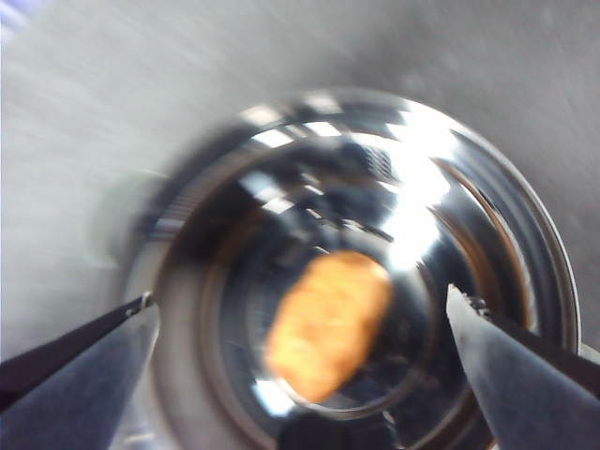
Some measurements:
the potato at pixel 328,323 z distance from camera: 9.3 in
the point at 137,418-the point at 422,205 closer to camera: the point at 137,418
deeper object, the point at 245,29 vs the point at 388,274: the point at 245,29
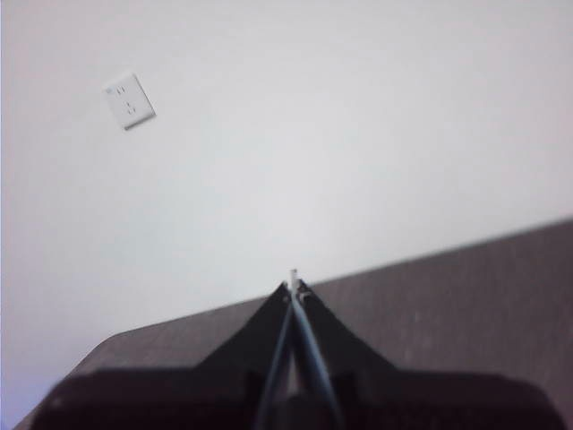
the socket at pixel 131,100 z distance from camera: 33.1 in
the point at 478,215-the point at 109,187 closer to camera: the point at 478,215
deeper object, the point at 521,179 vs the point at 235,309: the point at 235,309
